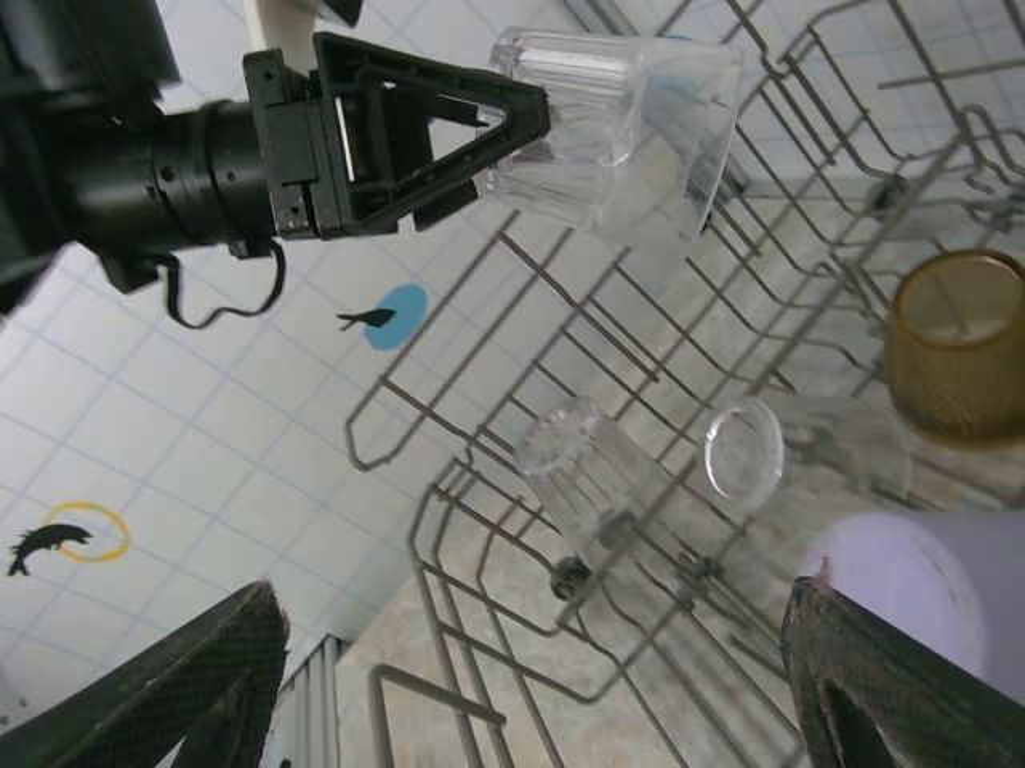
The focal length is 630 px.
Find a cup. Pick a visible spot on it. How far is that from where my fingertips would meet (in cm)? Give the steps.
Where the fingertips would meet: at (532, 613), depth: about 9.5 cm
Cup: at (955, 336), depth: about 25.0 cm
Forward = object depth - fingertip depth = 25.0 - 9.5 = 15.5 cm
Right of the fingertips: about 17.4 cm
Down from the fingertips: about -5.4 cm
Distance = sqrt(forward^2 + right^2 + down^2) = sqrt(15.5^2 + 17.4^2 + (-5.4)^2) = 23.9 cm
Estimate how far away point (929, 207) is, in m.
0.45
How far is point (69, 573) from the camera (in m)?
0.66
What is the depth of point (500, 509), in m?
0.66
